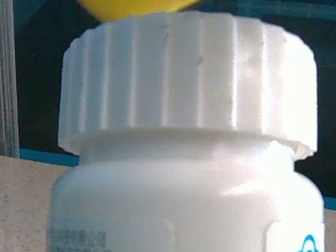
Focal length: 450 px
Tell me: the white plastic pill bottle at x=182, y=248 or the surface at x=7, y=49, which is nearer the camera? The white plastic pill bottle at x=182, y=248
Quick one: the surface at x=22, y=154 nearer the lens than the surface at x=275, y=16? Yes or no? No
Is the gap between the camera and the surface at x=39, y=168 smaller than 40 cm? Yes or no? No
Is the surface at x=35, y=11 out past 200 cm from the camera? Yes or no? No
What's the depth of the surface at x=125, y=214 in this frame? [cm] About 5.2 cm
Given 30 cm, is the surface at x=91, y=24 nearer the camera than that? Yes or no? No
